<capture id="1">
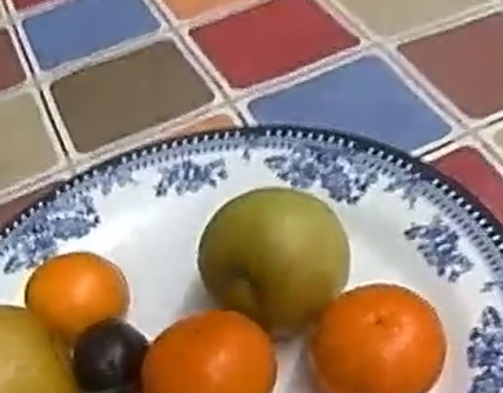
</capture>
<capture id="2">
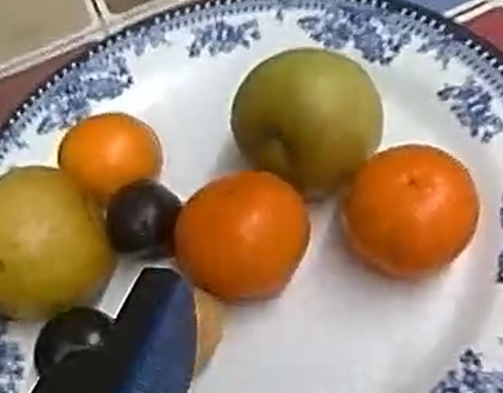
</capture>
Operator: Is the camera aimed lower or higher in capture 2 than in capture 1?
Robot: lower
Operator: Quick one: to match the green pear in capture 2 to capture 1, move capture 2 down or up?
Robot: down
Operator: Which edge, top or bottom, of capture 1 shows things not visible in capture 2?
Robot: top
